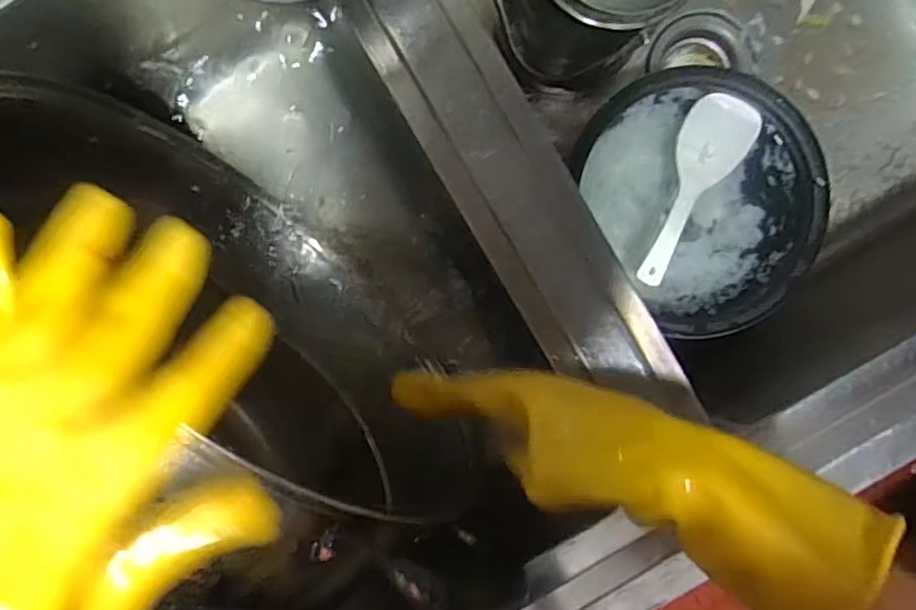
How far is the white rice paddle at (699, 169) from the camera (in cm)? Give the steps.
Edge pixels: (751, 104), (635, 276)
Actual size ≈ 18.8 cm
Apparent size = sqrt((751 - 635)^2 + (276 - 104)^2) = 207 px
Focal length ≈ 630 px
Distance = focal length * actual size / apparent size = 630 * 18.8 / 207 = 57.2 cm
